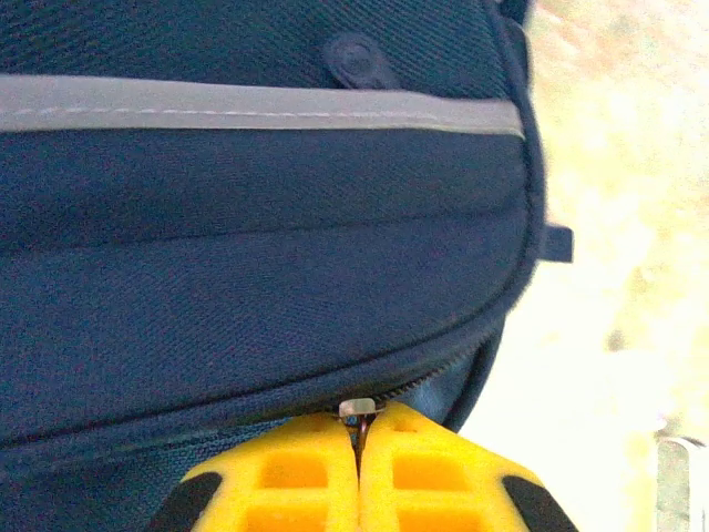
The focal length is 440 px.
<question>Which one's nearer, the point at (543,80) or the point at (141,89)?</question>
<answer>I'd say the point at (141,89).</answer>
<question>If I'm looking through this camera, how far away is the point at (694,369)?</question>
<answer>The camera is 377 mm from the point at (694,369).</answer>
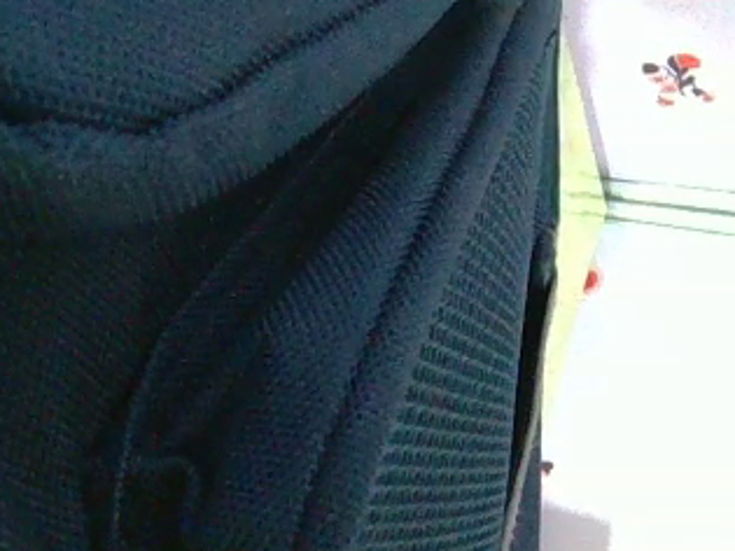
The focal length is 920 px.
<question>If I'm looking through this camera, how far away is the point at (640,344)?</question>
<answer>The camera is 799 mm from the point at (640,344).</answer>
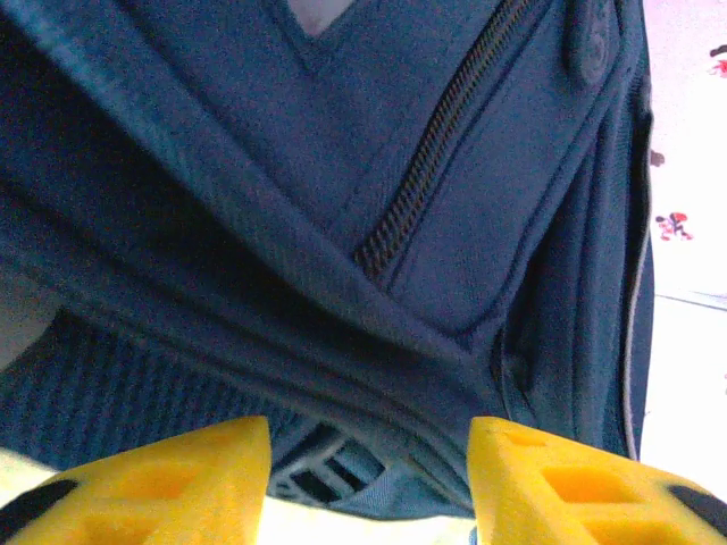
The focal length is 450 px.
<question>If I'm looking through this camera, how far away is the point at (176,478)?</question>
<answer>The camera is 71 mm from the point at (176,478).</answer>
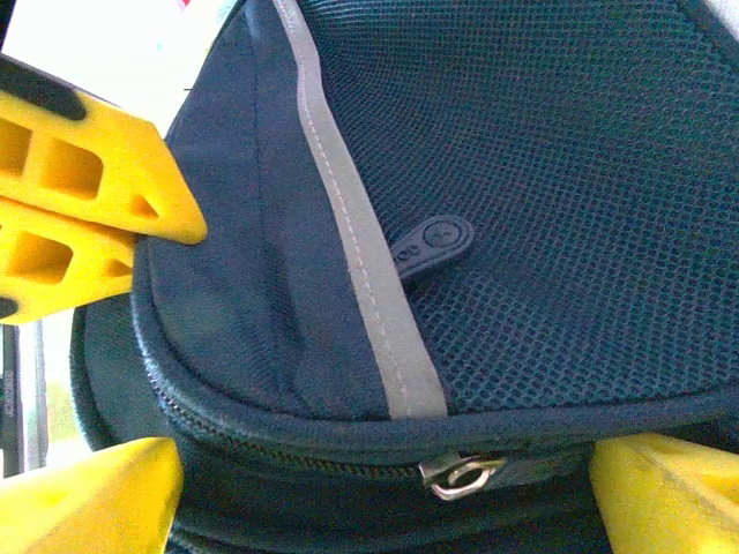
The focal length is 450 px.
<question>If I'm looking through this camera, how far away is the point at (702,45)?</question>
<answer>The camera is 93 mm from the point at (702,45).</answer>
